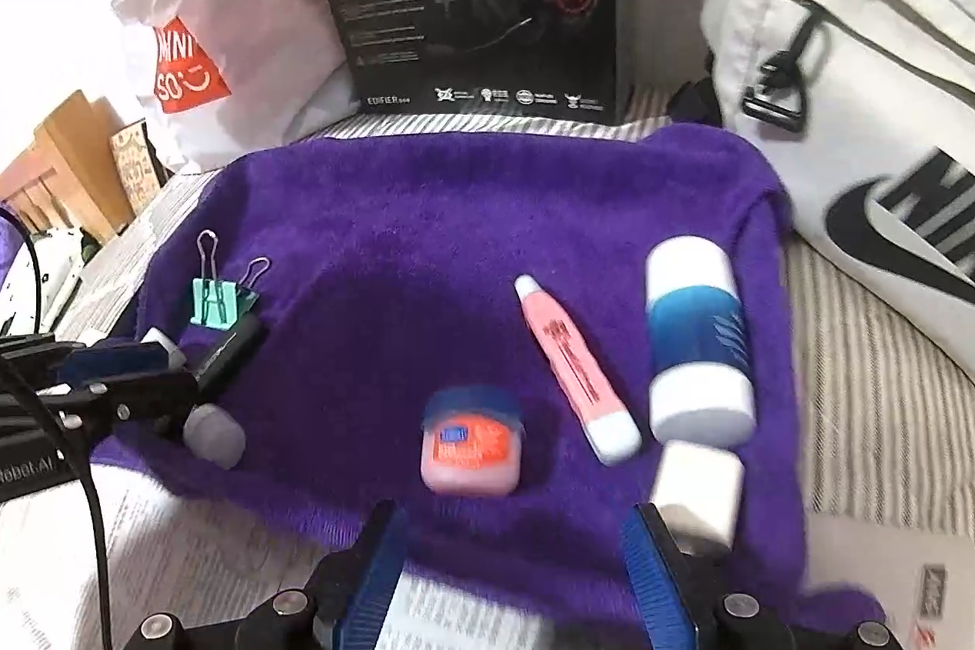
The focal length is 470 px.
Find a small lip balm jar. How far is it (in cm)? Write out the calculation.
Position in the image: (474, 431)
Endpoints: (469, 495), (475, 386)
Size in the image = √((475 − 469)² + (495 − 386)²) = 109 px
True size ≈ 3.7 cm
Distance = focal length × true size ÷ size in the image = 470 × 3.7 ÷ 109 = 16.0 cm
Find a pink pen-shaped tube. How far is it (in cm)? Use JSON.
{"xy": [611, 431], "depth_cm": 15.9}
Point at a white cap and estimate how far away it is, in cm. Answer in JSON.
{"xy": [705, 400], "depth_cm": 13.7}
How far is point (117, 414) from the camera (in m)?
0.13
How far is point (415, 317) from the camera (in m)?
0.21
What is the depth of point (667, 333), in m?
0.16
